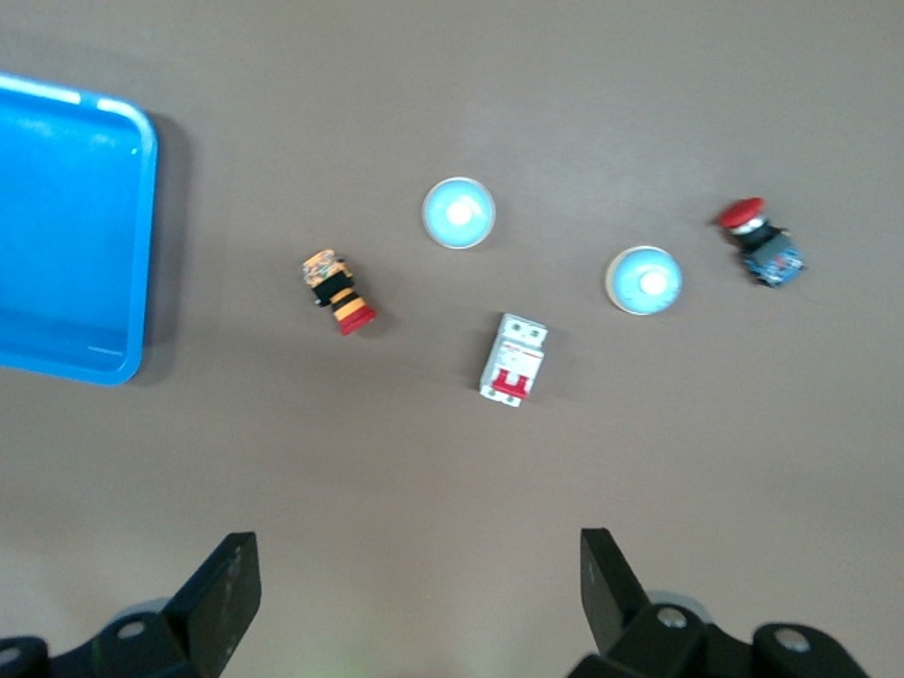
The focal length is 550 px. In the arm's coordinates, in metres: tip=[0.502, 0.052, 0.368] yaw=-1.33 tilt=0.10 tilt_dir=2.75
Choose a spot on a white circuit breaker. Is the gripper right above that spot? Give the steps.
White circuit breaker: at (516, 356)
Spot straight below the gripper: (462, 327)
Error right in the picture ≈ 0.048 m
Error up in the picture ≈ -0.015 m
Picture right, in the arm's axes = (cos(yaw), sin(yaw)) = (cos(-1.33), sin(-1.33)) = (0.238, -0.971)
Picture up, in the arm's axes = (-sin(yaw), cos(yaw)) = (0.971, 0.238)
Move = error right × picture right + error up × picture up = 0.048 × (0.238, -0.971) + (-0.015) × (0.971, 0.238) = (-0.003, -0.050) m
Target = tip + move = (0.502, 0.052) + (-0.003, -0.050) = (0.499, 0.002) m
Length of the move = √((-0.003)² + (-0.050)²) = 0.050 m
Lined up (within 0.02 m)? 0.050 ≥ 0.02, so no
